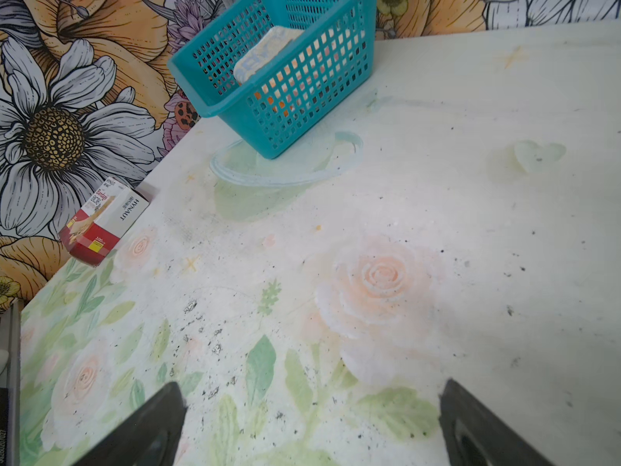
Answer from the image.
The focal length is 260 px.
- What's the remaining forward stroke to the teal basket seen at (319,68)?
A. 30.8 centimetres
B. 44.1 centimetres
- A. 30.8 centimetres
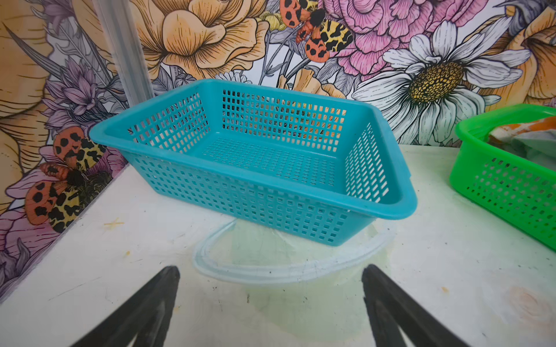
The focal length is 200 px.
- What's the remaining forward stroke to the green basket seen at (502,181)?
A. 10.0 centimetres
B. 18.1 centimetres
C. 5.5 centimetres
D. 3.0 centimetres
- B. 18.1 centimetres
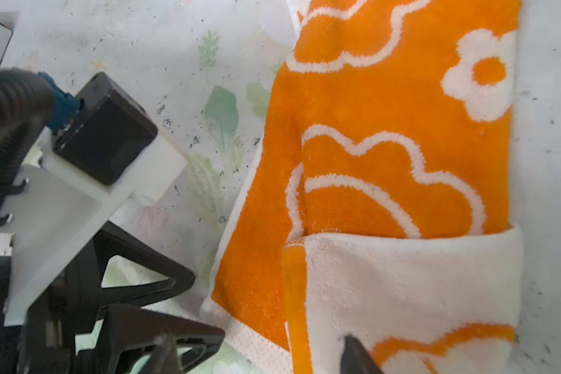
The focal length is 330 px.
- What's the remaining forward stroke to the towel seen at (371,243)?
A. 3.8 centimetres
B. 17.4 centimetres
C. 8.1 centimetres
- C. 8.1 centimetres
